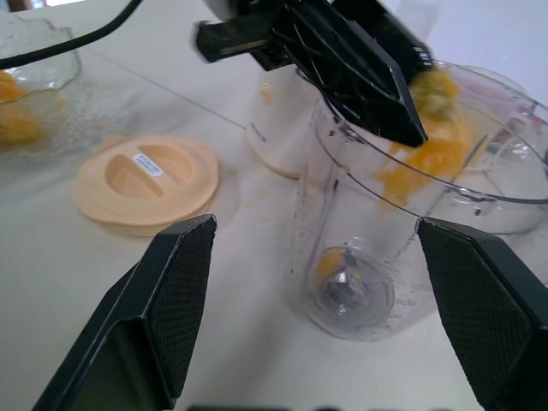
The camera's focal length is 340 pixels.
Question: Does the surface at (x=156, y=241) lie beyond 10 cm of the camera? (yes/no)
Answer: no

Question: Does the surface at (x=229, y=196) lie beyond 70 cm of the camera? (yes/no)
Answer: no

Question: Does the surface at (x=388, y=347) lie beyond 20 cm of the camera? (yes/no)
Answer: yes

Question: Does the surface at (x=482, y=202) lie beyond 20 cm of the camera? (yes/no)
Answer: no

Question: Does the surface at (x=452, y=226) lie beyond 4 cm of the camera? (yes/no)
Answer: yes

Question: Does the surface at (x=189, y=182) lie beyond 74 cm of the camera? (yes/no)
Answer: no

